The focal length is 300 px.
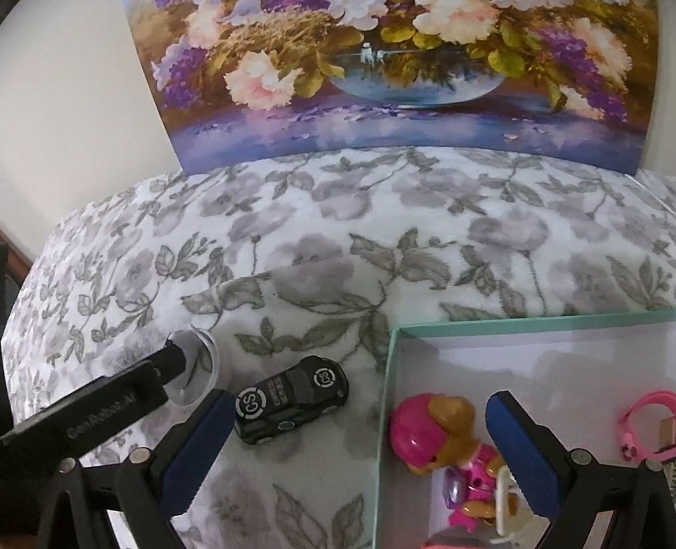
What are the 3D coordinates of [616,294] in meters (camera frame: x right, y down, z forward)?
(0.211, 0.009, 0.157)

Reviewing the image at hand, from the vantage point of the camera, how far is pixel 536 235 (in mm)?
201

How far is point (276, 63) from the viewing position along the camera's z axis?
0.824 ft

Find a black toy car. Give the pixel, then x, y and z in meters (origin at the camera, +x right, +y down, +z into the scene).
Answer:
(291, 399), at (-0.025, 0.065, 0.148)

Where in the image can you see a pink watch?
(657, 428)

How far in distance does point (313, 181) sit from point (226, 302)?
0.145 metres

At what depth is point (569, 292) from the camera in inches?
6.66

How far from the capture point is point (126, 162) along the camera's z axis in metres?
0.389

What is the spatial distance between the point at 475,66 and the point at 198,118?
30.9cm

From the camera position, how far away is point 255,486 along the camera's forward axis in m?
0.143

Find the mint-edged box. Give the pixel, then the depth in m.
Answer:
[387,399], 0.135 m

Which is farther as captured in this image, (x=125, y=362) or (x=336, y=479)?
(x=125, y=362)

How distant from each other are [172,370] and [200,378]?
0.144 ft

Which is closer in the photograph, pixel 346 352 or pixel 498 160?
pixel 346 352

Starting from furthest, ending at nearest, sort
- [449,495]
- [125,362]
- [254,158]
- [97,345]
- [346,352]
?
[254,158] → [97,345] → [125,362] → [346,352] → [449,495]

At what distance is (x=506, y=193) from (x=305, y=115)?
215 mm

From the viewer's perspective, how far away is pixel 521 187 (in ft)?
0.768

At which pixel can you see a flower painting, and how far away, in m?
[392, 55], 0.229 m

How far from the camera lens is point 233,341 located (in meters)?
0.204

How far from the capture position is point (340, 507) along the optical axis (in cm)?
12.9

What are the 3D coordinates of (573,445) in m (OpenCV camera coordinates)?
(0.135, 0.095, 0.113)
